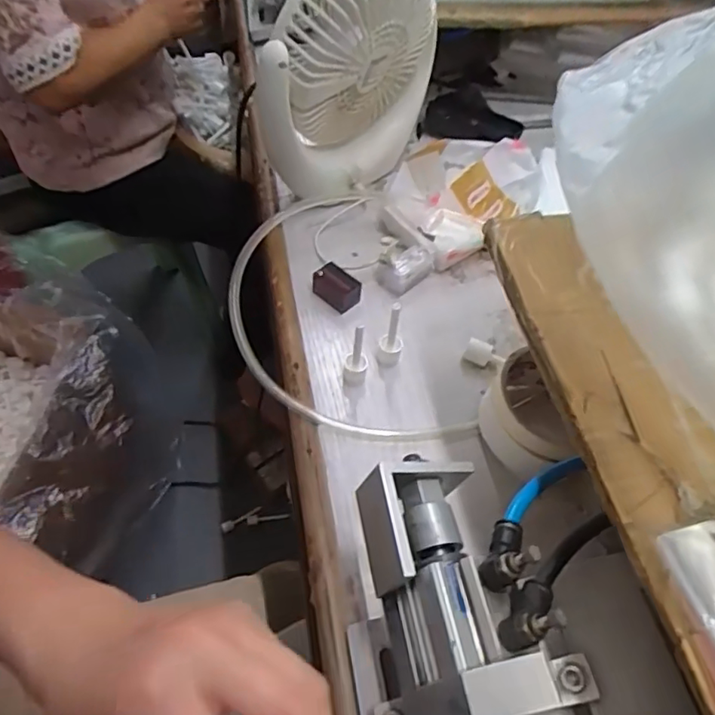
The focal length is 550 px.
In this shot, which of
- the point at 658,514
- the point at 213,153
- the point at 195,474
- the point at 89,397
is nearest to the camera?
the point at 658,514

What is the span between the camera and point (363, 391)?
1.446ft

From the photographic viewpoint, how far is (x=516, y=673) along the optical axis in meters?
0.23

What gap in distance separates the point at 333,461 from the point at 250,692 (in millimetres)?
224

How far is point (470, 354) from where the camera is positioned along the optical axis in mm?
452

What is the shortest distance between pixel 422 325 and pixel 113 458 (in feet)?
1.43

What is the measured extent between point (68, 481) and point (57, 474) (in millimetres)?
15

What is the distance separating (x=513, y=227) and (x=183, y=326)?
3.982 feet

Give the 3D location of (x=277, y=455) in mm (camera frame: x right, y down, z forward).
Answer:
(-161, 196, 1111)

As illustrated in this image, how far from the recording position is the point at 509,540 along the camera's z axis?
0.870 ft

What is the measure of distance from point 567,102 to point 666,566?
0.22 m

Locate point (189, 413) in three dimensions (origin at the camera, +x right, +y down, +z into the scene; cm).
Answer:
(-37.0, 12.4, 121.9)

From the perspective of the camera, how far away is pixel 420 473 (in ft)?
1.00

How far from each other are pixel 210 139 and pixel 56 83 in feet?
1.04

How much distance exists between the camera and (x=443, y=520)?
0.29 meters

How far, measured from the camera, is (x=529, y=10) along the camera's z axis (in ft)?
1.97

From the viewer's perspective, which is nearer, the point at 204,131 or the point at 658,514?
the point at 658,514

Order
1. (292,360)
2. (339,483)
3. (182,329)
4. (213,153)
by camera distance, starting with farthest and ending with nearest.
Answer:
1. (182,329)
2. (213,153)
3. (292,360)
4. (339,483)

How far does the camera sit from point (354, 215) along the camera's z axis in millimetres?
564

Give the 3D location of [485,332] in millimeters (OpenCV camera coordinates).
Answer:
(111, -21, 481)

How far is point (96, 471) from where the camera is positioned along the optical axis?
26.43 inches

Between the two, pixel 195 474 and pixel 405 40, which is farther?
pixel 195 474

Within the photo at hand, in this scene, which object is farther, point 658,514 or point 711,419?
point 711,419
